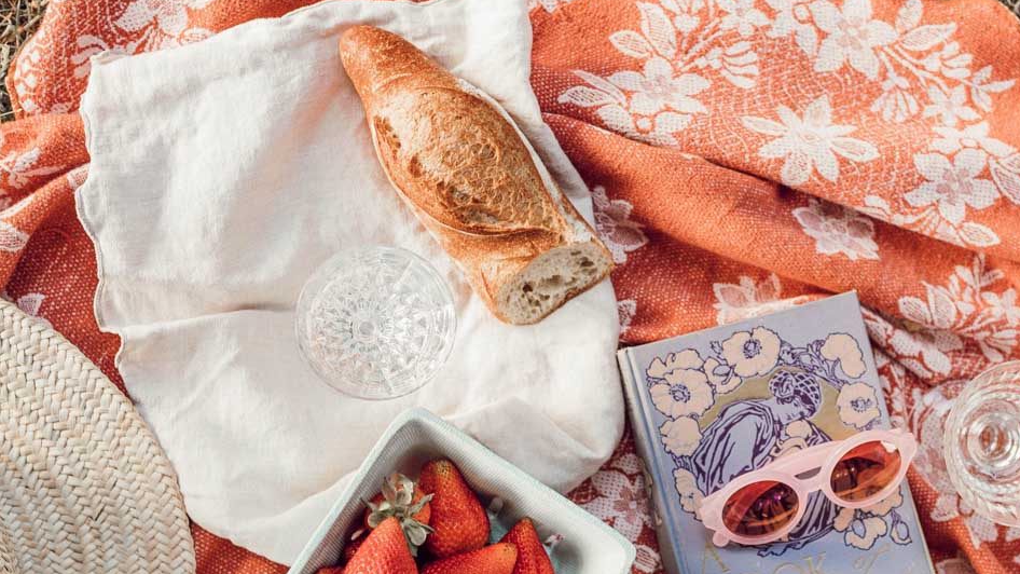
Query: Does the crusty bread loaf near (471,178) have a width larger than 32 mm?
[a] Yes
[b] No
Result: [a]
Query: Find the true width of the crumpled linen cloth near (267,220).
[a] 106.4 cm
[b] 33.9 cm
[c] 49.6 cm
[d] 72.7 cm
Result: [b]
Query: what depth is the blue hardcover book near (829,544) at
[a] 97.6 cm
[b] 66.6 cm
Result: [a]
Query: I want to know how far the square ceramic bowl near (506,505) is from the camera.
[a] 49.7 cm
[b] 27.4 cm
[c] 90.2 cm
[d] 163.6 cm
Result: [c]
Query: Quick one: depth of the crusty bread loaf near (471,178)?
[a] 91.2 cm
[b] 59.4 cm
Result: [a]
